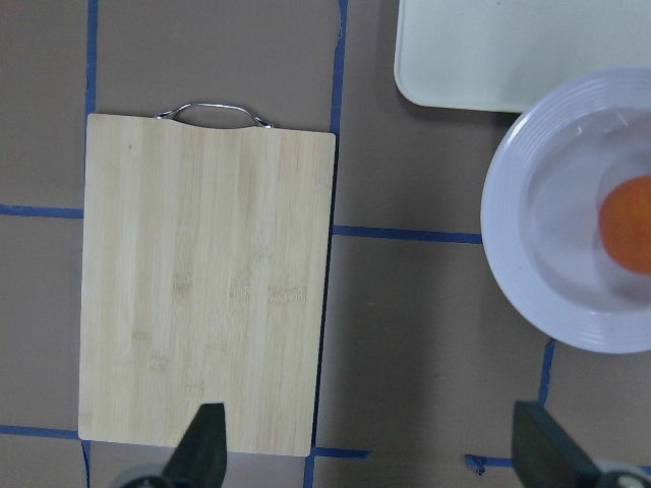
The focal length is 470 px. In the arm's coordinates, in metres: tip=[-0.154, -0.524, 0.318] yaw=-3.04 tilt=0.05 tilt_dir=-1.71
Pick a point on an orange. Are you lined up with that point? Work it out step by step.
Orange: at (625, 214)
Going straight down, the gripper lands at: (339, 281)
Offset right in the image ≈ 0.253 m
Offset up in the image ≈ 0.063 m
Image right, in the arm's axes = (cos(yaw), sin(yaw)) = (cos(-3.04), sin(-3.04)) = (-0.995, -0.101)
Image up, in the arm's axes = (-sin(yaw), cos(yaw)) = (0.101, -0.995)
Move = offset right * image right + offset up * image up = 0.253 * (-0.995, -0.101) + 0.063 * (0.101, -0.995) = (-0.245, -0.088) m
Goal = tip + move = (-0.154, -0.524) + (-0.245, -0.088) = (-0.399, -0.612) m
Distance to move = sqrt((-0.245)^2 + (-0.088)^2) = 0.260 m
Lined up (within 0.02 m)? 0.260 >= 0.02, so no
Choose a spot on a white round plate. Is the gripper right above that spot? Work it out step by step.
White round plate: at (580, 142)
Going straight down, the gripper lands at: (339, 281)
Offset right in the image ≈ 0.220 m
Offset up in the image ≈ 0.127 m
Image right, in the arm's axes = (cos(yaw), sin(yaw)) = (cos(-3.04), sin(-3.04)) = (-0.995, -0.101)
Image up, in the arm's axes = (-sin(yaw), cos(yaw)) = (0.101, -0.995)
Move = offset right * image right + offset up * image up = 0.220 * (-0.995, -0.101) + 0.127 * (0.101, -0.995) = (-0.206, -0.149) m
Goal = tip + move = (-0.154, -0.524) + (-0.206, -0.149) = (-0.360, -0.673) m
Distance to move = sqrt((-0.206)^2 + (-0.149)^2) = 0.254 m
Lined up (within 0.02 m)? 0.254 >= 0.02, so no
